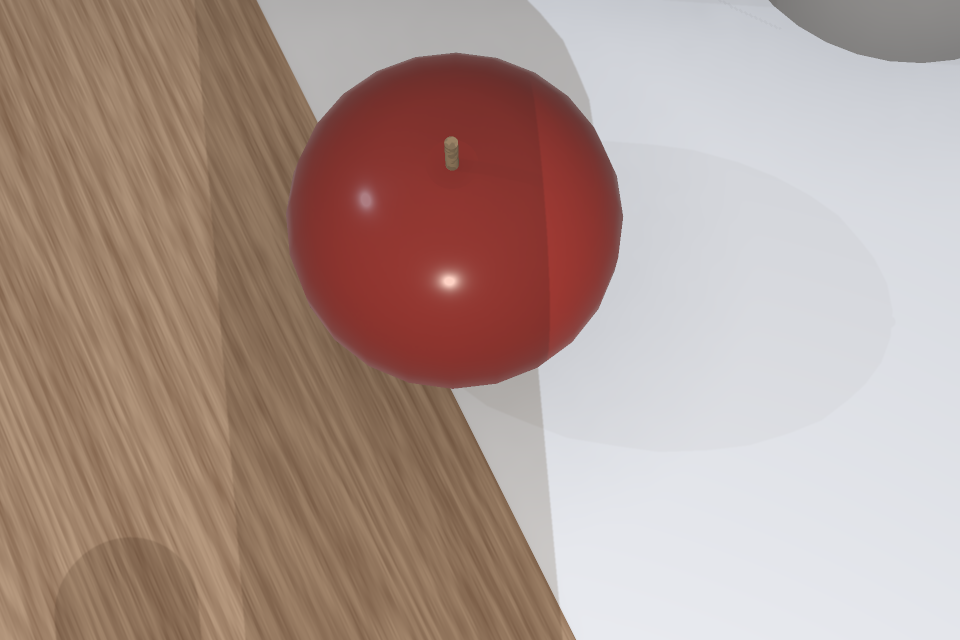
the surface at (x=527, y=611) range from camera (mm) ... 320
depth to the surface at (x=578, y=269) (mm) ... 290
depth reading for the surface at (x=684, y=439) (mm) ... 331
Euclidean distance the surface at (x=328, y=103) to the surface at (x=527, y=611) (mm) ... 125
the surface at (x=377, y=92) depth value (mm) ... 293
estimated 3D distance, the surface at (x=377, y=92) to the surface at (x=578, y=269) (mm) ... 52
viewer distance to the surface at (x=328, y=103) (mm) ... 353
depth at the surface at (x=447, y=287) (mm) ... 281
